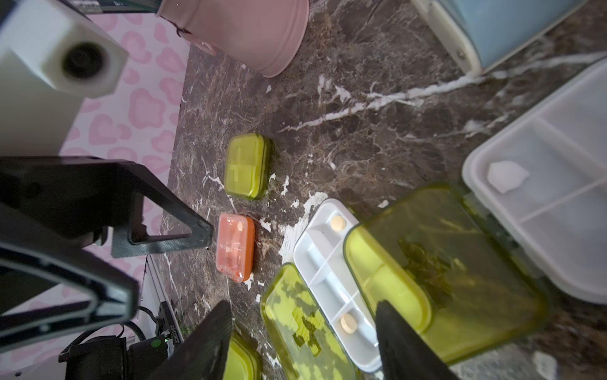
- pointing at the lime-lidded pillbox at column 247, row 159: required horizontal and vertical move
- 0.061 meters left and 0.012 meters up
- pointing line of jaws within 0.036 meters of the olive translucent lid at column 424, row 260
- no
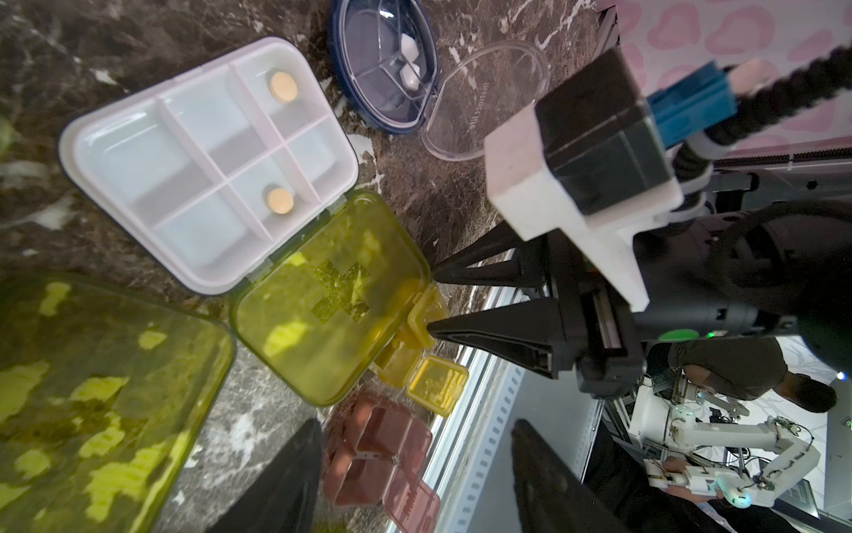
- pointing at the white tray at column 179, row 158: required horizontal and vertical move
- 0.083 meters left and 0.072 meters up
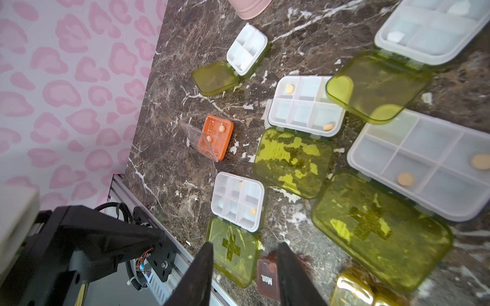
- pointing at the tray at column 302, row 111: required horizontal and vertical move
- 0.072 meters right and 0.036 meters up
